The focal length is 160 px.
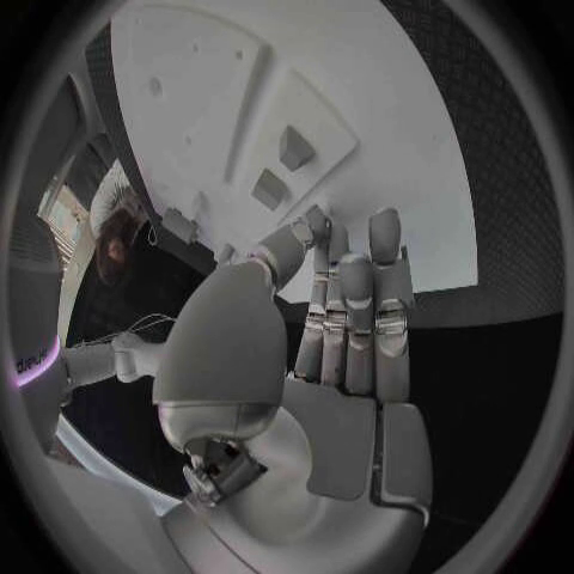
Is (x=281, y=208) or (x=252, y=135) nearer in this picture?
(x=252, y=135)

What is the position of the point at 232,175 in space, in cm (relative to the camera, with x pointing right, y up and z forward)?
(-5.6, 8.6, 13.6)

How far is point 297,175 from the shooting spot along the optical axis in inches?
4.19

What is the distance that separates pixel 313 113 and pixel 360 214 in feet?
0.250

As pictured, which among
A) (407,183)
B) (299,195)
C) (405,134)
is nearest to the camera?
(405,134)

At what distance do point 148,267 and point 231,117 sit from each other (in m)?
0.794

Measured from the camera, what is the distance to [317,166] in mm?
96

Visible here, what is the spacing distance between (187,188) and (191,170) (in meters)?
0.033

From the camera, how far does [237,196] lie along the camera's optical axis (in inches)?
5.80

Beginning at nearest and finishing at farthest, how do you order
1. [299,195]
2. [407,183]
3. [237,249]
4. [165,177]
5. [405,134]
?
[405,134] < [407,183] < [299,195] < [165,177] < [237,249]

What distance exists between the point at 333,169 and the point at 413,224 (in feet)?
0.242

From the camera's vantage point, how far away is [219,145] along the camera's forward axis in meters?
0.103

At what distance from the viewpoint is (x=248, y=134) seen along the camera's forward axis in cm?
9.8

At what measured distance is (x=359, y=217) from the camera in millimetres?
125

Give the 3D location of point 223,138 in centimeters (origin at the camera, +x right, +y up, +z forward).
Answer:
(-5.1, 9.1, 9.7)

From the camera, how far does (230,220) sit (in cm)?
19.9

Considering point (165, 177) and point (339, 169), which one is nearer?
point (339, 169)

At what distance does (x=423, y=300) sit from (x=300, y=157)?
0.692ft

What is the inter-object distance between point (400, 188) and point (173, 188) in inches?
9.89

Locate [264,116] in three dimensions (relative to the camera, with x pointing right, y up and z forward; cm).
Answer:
(-1.8, 9.5, 8.7)

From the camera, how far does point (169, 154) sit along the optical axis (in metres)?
0.122

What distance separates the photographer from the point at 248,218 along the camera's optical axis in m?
0.175
